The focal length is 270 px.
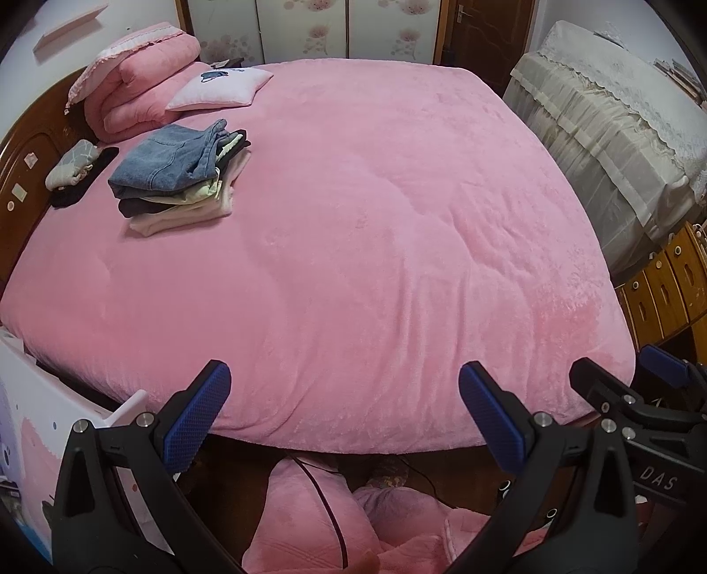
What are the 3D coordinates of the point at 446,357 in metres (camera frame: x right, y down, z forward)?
(0.162, 0.128, 0.426)

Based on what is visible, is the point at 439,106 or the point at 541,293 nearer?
the point at 541,293

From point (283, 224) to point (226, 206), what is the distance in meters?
0.151

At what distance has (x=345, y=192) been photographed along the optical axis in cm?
62.7

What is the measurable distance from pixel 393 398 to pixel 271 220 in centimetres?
44.3

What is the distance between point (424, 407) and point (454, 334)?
0.138 m

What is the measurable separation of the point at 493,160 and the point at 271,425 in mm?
927

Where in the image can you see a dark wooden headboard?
(26, 149)

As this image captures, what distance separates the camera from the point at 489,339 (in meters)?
0.439

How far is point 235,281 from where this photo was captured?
0.505 metres

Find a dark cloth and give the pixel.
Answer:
(84, 176)

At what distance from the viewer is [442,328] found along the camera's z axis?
453 millimetres

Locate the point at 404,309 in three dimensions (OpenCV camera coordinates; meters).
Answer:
(0.097, 0.049, 0.473)

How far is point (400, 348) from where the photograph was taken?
0.435m

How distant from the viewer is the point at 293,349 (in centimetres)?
43.9

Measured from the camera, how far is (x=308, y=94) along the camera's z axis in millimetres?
967

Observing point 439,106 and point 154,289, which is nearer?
point 154,289

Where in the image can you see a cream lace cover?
(606, 132)

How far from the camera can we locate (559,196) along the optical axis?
0.662 metres

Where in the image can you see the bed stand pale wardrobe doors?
(305, 26)
